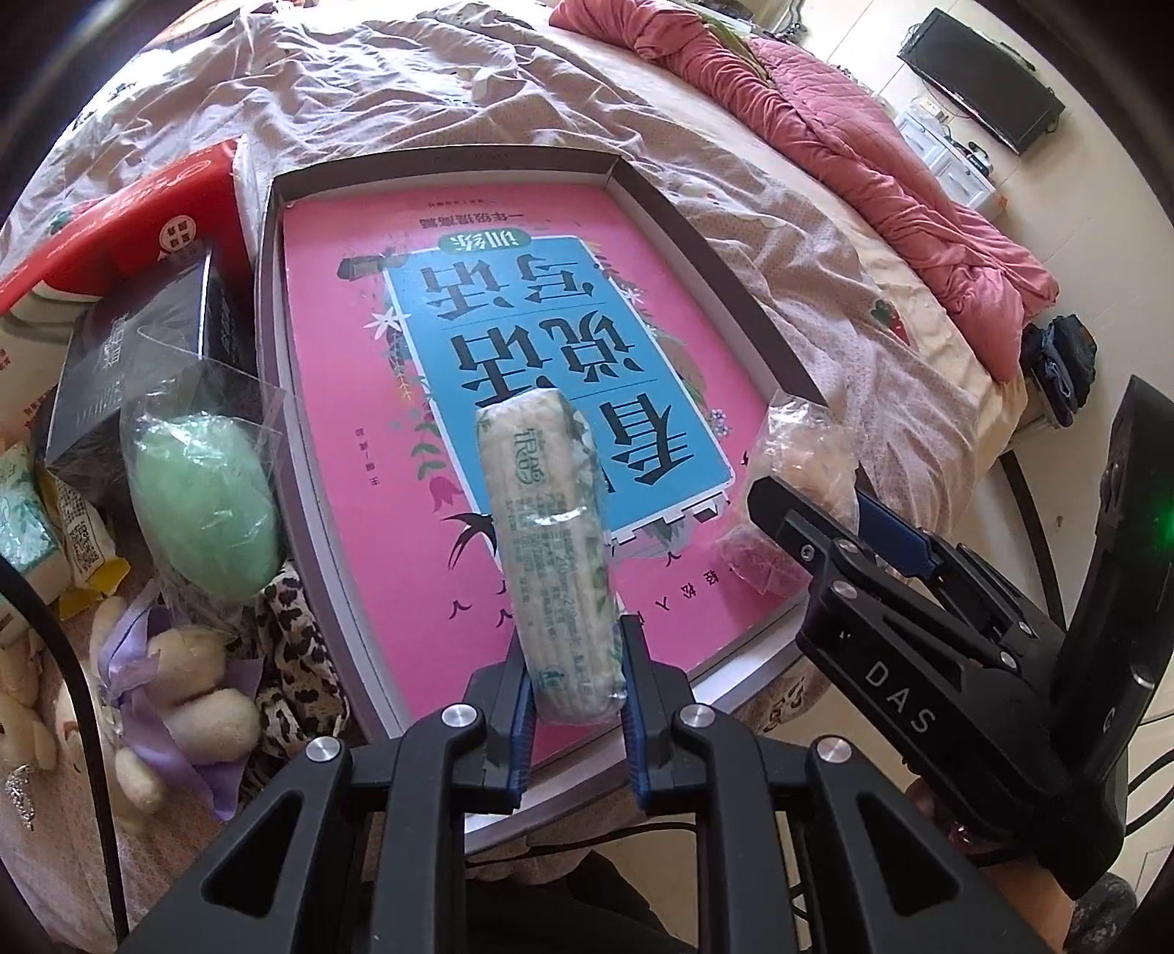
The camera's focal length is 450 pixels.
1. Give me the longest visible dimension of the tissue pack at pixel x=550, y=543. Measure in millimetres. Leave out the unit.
73
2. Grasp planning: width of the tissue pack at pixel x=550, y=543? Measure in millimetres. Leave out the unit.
23
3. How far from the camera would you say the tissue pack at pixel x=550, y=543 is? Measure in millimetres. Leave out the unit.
93
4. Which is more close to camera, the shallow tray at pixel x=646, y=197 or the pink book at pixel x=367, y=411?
pink book
